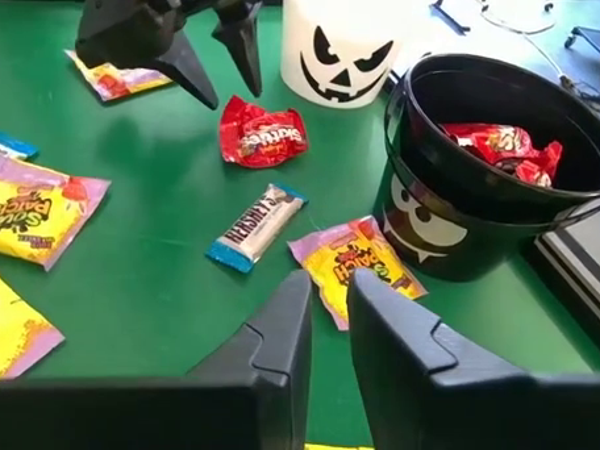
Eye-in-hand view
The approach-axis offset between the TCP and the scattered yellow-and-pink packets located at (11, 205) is seventeen centimetres.
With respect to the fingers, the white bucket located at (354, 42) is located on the right.
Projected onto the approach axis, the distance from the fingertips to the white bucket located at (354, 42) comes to thirty-two centimetres.
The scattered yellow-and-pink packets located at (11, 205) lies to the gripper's left.
